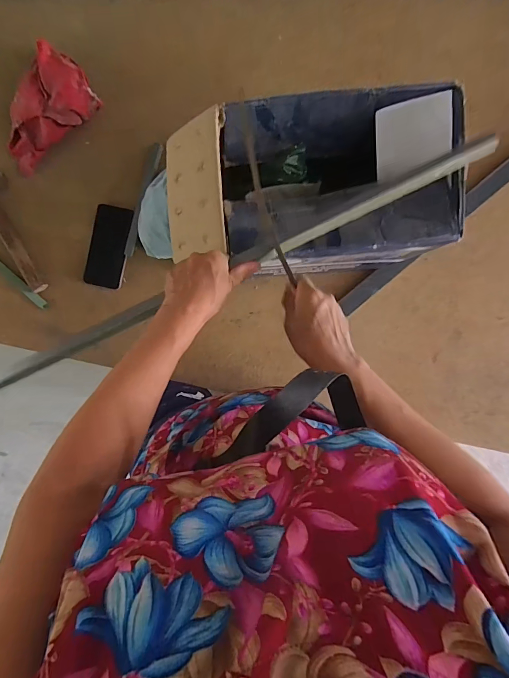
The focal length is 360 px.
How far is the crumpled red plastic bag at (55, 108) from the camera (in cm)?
67.4
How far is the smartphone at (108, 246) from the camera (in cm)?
71.2
